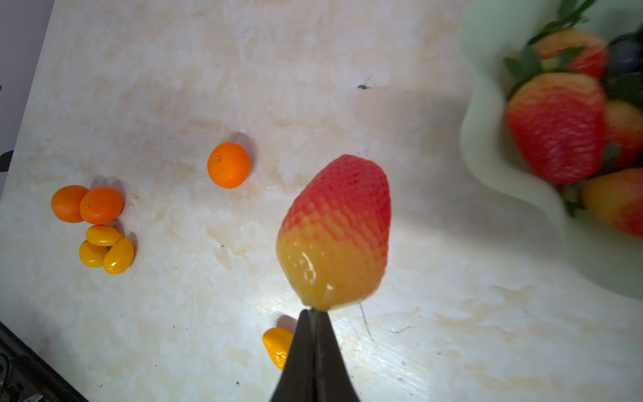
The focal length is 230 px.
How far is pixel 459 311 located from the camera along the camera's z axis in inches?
7.24

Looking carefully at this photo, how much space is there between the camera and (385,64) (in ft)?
0.674

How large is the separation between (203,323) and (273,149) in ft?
0.617

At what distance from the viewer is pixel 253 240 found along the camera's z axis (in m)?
0.232

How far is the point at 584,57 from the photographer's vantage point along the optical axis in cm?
13.8

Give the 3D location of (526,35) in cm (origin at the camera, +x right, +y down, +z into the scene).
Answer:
(14.7, -11.1, 16.3)

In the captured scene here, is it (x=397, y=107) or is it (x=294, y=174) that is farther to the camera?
(x=294, y=174)

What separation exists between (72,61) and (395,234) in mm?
514

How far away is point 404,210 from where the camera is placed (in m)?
0.197

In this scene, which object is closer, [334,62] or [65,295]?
[334,62]

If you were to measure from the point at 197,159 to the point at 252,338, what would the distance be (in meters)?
0.189

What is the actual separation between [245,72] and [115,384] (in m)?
0.374

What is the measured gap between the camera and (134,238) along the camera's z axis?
0.899 ft

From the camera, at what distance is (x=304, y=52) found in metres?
0.227

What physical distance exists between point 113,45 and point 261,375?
1.442 feet

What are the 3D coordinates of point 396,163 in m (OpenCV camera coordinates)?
(0.064, -0.031, 0.200)

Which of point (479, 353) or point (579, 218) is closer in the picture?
point (579, 218)

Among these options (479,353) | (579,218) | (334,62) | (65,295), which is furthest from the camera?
(65,295)

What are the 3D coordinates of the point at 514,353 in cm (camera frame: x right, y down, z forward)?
(13.9, 10.2, 17.4)

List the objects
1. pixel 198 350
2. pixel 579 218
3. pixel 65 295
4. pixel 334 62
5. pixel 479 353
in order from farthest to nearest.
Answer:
pixel 65 295, pixel 198 350, pixel 334 62, pixel 479 353, pixel 579 218

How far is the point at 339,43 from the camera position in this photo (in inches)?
8.57

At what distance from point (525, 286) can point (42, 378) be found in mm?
551

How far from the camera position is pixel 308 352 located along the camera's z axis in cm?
7.1
